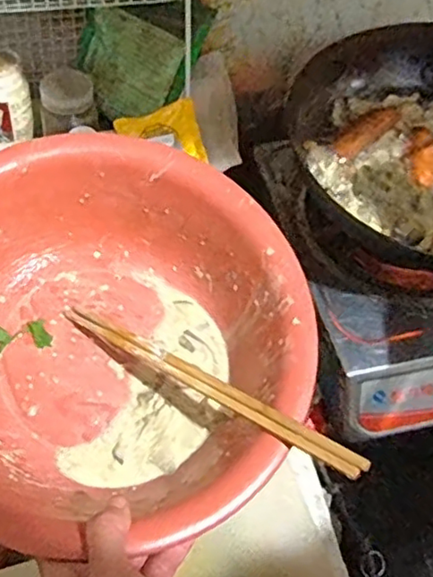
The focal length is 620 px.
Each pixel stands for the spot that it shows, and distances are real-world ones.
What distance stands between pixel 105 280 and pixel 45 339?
6.8 centimetres

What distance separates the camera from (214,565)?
1.466ft

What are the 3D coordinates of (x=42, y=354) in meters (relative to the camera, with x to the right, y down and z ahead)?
(-0.131, 0.050, 0.446)

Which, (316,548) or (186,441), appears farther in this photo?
(316,548)

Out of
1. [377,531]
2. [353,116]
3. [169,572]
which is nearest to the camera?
[169,572]

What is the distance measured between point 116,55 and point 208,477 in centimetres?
47.8

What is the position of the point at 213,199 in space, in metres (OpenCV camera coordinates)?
(-0.004, -0.060, 0.443)

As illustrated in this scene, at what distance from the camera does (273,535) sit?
481mm

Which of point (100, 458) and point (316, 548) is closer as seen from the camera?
point (100, 458)

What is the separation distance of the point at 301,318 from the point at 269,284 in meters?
0.033

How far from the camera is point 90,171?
443mm

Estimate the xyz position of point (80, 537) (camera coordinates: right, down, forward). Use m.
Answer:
(-0.077, 0.140, 0.329)

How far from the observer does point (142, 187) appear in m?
0.453

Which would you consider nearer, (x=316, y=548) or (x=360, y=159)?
(x=316, y=548)

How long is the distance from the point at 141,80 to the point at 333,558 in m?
0.500

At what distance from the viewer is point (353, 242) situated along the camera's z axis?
0.714 metres

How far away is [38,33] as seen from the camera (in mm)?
698

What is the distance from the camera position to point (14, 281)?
464 millimetres

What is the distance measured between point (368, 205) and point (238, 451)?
0.352m

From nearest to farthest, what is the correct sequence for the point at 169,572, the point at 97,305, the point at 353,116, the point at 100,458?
the point at 169,572 → the point at 100,458 → the point at 97,305 → the point at 353,116

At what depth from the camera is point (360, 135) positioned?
725 millimetres

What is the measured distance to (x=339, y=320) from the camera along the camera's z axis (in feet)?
2.186
